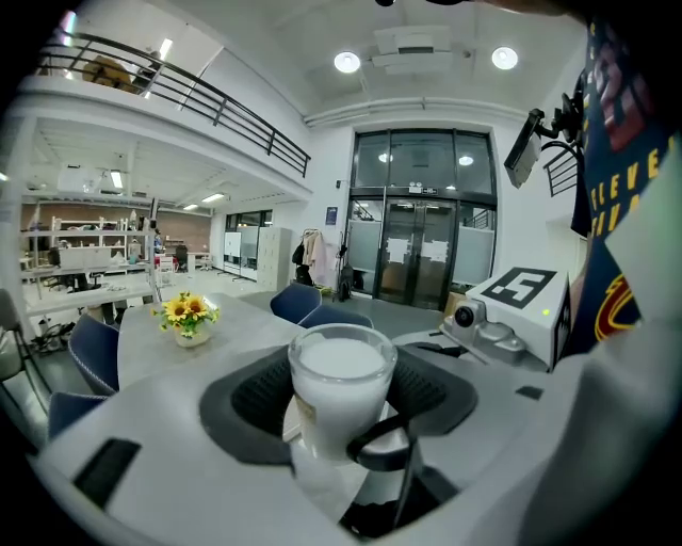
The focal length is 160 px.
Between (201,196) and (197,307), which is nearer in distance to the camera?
(197,307)

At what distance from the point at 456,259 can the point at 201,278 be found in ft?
24.996

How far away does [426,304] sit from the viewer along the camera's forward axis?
11.377 feet

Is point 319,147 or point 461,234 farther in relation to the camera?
point 319,147

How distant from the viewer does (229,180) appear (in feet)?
10.210

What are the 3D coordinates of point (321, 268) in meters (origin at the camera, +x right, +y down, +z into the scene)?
(-0.476, -0.053, 3.945)

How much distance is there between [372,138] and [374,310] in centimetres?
461.2

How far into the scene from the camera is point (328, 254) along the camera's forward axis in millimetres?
3913

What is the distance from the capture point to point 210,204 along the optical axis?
16.633 feet

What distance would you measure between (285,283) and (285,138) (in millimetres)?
3840

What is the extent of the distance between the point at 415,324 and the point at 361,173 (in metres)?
3.909

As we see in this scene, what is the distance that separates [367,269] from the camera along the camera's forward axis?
13.084 feet

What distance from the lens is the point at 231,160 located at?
2.080 metres

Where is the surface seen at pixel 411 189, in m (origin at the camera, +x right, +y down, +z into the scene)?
(1.672, -1.903, 3.356)

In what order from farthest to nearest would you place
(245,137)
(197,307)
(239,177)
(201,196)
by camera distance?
(201,196)
(239,177)
(245,137)
(197,307)

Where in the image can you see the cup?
(341,389)

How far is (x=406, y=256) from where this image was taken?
360.4 centimetres

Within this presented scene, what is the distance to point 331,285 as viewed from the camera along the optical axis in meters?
3.960
